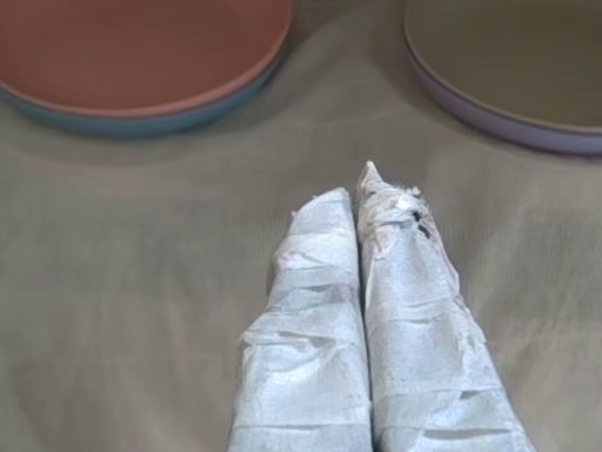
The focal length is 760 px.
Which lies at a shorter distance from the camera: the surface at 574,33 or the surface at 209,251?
Between the surface at 574,33 and the surface at 209,251, the one closer to the camera is the surface at 209,251.
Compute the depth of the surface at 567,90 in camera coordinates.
The surface at 567,90 sits 17.7 inches from the camera.
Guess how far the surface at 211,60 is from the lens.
From where the picture was taken, the surface at 211,60 is about 18.4 inches away.
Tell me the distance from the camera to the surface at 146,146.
The z-distance from the camera to the surface at 146,146 is 16.5 inches.
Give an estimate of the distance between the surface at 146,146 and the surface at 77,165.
The 3D distance between the surface at 146,146 and the surface at 77,165 comes to 1.5 inches.
